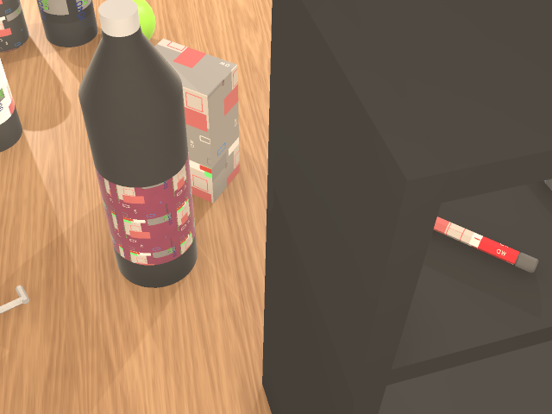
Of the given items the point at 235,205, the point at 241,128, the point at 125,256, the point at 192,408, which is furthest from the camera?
the point at 241,128

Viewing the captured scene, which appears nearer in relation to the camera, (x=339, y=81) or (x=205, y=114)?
(x=339, y=81)

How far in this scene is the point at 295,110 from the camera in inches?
14.57

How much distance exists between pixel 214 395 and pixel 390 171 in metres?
0.465

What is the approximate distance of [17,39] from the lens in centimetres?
101.0

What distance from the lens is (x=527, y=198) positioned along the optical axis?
1.443 feet

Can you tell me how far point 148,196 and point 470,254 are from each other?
13.08 inches

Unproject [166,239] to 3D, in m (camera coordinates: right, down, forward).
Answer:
(-0.108, 0.032, 0.701)

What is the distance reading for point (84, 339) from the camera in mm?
709

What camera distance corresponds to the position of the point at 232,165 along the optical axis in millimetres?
843

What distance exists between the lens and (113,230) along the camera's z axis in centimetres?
70.5

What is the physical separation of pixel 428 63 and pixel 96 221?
0.589 m

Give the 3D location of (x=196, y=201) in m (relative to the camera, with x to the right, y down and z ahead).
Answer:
(-0.094, -0.007, 0.837)

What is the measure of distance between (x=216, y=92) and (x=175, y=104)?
138mm

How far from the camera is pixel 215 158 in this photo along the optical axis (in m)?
0.789

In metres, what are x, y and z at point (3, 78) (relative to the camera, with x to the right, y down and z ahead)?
(-0.322, -0.153, 0.839)

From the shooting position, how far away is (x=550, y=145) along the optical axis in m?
0.263

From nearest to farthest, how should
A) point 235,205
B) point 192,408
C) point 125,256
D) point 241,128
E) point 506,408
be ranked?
point 506,408 → point 192,408 → point 125,256 → point 235,205 → point 241,128

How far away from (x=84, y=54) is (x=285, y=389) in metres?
0.649

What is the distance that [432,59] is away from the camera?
11.66 inches

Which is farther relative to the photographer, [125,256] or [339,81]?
[125,256]

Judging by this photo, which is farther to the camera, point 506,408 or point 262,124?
point 262,124

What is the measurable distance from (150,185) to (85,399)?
21.2 cm
